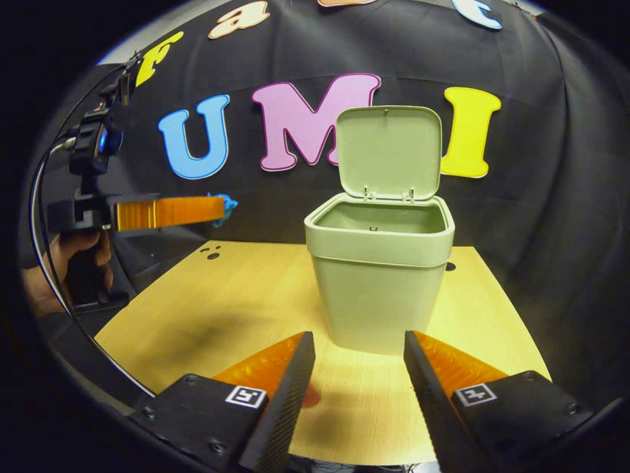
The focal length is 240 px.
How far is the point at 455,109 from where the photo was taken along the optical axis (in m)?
0.411

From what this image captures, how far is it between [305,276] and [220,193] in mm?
448

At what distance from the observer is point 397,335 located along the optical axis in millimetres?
308

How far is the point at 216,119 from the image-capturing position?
1.929 ft

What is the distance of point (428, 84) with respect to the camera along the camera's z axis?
0.396 m

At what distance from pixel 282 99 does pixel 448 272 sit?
28.30 inches

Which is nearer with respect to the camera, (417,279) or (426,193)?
(417,279)

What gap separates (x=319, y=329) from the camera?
449 millimetres

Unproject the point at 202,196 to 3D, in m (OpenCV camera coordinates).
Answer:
(-0.428, -0.167, 0.778)

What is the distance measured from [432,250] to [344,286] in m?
0.130

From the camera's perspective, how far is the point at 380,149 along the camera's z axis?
1.232 feet

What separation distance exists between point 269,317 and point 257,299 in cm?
8.9

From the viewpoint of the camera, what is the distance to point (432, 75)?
378 mm

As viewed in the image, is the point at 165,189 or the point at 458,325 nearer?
the point at 458,325

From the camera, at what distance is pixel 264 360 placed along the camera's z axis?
0.109m

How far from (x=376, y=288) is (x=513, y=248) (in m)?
0.670

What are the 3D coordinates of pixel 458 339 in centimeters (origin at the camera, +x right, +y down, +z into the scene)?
(26.4, 22.7, 33.8)

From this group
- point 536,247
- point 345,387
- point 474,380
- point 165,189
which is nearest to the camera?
point 474,380

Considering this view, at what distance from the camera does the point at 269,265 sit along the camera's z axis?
75.1 cm

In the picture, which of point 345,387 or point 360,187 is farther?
point 360,187

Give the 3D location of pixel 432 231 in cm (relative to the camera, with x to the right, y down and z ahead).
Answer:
(21.8, -1.1, 39.1)

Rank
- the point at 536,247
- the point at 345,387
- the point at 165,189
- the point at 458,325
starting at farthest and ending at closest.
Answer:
the point at 165,189
the point at 536,247
the point at 458,325
the point at 345,387

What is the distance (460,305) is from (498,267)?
39.6 cm
